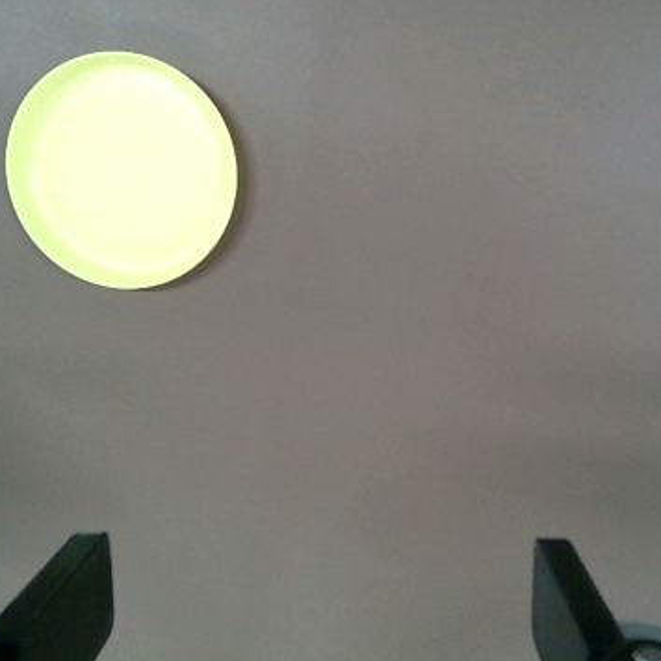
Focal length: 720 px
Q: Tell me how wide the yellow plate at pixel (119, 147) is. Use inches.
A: 7.3 in
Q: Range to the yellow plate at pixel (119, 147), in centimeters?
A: 57.6 cm
